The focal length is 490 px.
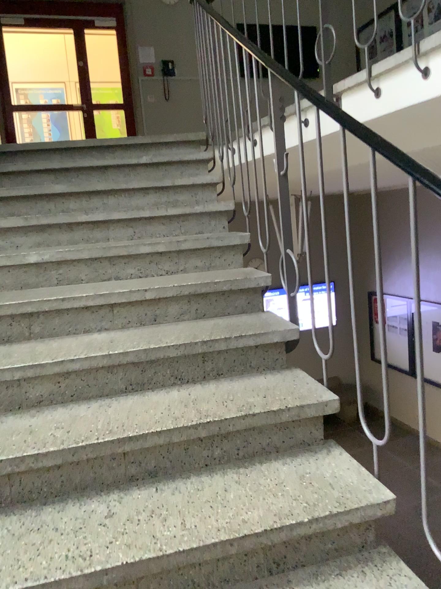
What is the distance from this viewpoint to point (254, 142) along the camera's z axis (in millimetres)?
2035

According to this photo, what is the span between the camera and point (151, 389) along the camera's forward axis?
1.68 meters

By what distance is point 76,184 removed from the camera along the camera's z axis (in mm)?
2824

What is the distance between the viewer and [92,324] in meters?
1.91

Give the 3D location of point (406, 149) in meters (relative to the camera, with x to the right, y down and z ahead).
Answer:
(0.89, -0.66, 2.34)

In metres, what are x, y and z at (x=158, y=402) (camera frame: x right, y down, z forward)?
(-0.20, 0.37, 1.57)

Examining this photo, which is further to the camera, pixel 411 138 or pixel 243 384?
pixel 411 138

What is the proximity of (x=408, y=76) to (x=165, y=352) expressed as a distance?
1.48m

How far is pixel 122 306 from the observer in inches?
77.4

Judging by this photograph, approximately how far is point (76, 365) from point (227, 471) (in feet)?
1.98

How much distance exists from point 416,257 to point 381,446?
63 centimetres

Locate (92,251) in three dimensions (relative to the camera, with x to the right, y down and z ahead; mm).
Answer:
(-585, -170, 2246)

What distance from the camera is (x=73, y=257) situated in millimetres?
2223

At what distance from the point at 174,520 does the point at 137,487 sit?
0.64 feet

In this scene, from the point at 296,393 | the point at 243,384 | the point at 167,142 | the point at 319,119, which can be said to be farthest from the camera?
the point at 167,142

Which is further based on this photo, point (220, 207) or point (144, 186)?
point (144, 186)

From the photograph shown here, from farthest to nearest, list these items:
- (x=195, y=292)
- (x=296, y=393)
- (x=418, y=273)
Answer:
1. (x=195, y=292)
2. (x=296, y=393)
3. (x=418, y=273)

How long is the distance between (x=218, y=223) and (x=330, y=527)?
1610 mm

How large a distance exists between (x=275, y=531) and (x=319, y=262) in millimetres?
907

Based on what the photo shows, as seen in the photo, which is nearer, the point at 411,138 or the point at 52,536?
the point at 52,536

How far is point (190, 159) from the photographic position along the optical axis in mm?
3004

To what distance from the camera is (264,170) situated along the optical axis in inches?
81.7

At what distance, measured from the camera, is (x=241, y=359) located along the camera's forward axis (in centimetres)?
176
